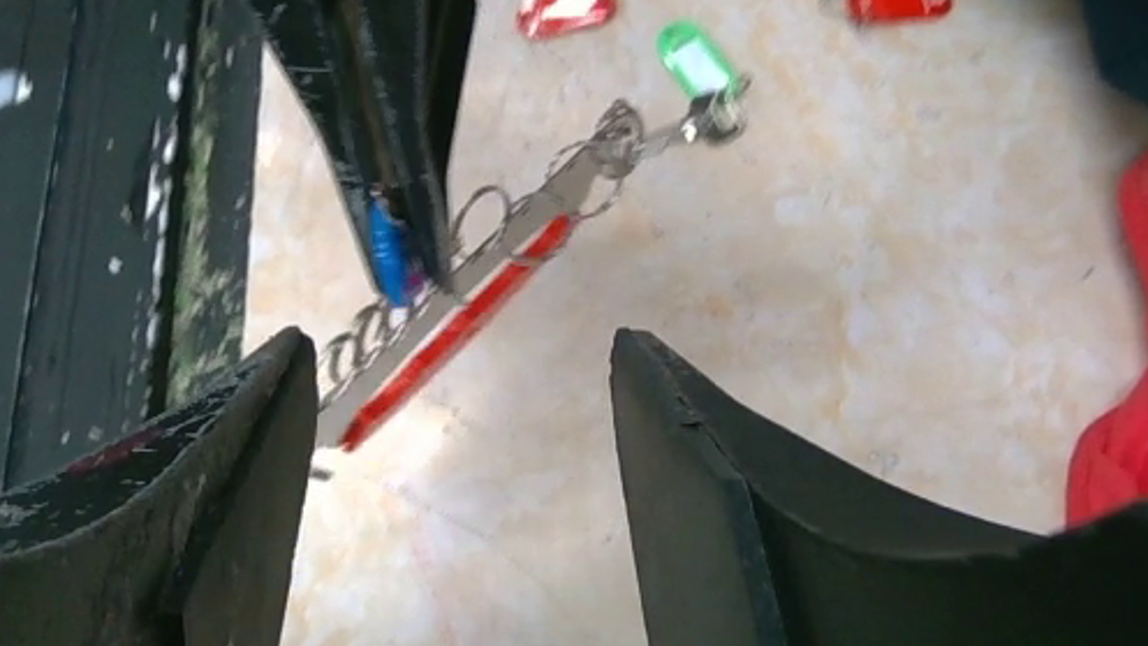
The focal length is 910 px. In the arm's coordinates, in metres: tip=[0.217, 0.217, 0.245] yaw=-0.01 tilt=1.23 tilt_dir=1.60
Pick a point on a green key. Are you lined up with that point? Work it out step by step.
Green key: at (683, 52)
Going straight down, the gripper lands at: (539, 480)
Error right in the image ≈ 0.071 m
Error up in the image ≈ 0.192 m
Image right, in the arm's axes = (cos(yaw), sin(yaw)) = (cos(-0.01), sin(-0.01)) = (1.000, -0.010)
Image up, in the arm's axes = (-sin(yaw), cos(yaw)) = (0.010, 1.000)
Move = error right × image right + error up × image up = 0.071 × (1.000, -0.010) + 0.192 × (0.010, 1.000) = (0.073, 0.191) m
Goal = tip + move = (0.217, 0.217) + (0.073, 0.191) = (0.290, 0.408) m
Distance to move = √(0.073² + 0.191²) = 0.204 m
Lined up (within 0.02 m)? 0.204 ≥ 0.02, so no
